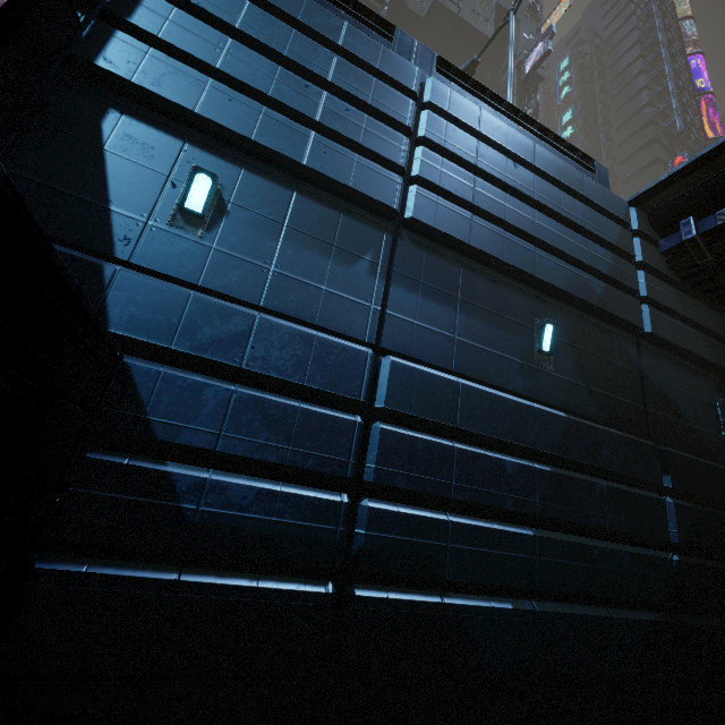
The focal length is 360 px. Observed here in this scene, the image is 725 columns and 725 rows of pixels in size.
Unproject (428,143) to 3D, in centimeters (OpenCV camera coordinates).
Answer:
(120, -398, 659)

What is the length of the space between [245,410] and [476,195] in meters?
5.60

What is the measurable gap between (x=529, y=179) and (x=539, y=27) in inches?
1614

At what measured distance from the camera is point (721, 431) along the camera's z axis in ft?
27.1

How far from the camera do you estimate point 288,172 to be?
5.34m

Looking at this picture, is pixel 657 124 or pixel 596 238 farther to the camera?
pixel 657 124

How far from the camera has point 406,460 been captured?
466 centimetres

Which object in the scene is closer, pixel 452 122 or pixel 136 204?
pixel 136 204

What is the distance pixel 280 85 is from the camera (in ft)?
18.0

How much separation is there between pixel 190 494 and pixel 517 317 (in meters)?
5.77

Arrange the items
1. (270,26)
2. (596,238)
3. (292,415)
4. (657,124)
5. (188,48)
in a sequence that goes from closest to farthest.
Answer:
1. (292,415)
2. (188,48)
3. (270,26)
4. (596,238)
5. (657,124)

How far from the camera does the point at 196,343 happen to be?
4012 mm

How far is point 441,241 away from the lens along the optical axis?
20.2ft

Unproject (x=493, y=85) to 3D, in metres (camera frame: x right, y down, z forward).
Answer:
(12.52, -26.50, 34.69)

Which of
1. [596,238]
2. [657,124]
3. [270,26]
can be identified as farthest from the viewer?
[657,124]

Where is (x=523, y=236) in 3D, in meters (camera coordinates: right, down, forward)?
(3.12, -2.44, 7.00)

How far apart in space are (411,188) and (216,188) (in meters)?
3.11

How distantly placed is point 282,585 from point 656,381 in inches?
330

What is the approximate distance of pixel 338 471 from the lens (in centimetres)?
427

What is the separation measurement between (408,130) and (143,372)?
5.88 metres

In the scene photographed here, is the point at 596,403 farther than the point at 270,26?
Yes

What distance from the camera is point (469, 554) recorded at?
15.3 feet

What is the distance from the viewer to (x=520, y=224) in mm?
6949
